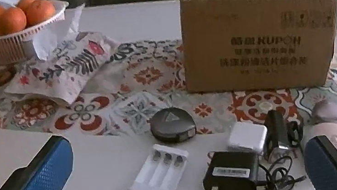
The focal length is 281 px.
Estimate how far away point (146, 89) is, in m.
0.451
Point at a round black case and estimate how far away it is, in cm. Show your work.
Location: (172, 123)
Edges: (150, 128), (194, 122)
Apparent size = sqrt((194 - 150)^2 + (128 - 122)^2) = 44 px
Real size: about 5.6 cm
Depth = focal length * real size / apparent size = 281 * 5.6 / 44 = 35.8 cm
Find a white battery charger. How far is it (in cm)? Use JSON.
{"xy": [159, 172], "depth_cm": 29.7}
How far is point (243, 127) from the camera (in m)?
0.324
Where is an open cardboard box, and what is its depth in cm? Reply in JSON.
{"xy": [258, 40], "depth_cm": 38.5}
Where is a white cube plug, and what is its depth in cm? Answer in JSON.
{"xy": [246, 138], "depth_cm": 30.7}
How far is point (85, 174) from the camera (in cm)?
30.2
